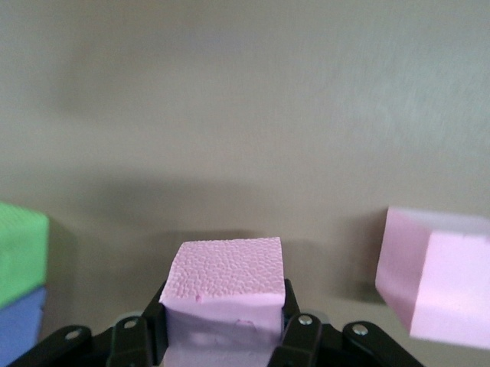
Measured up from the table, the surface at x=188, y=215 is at 0.0 cm.
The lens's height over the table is 21.2 cm.
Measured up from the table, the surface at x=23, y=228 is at 2.6 cm.
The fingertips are 6.0 cm off the table.
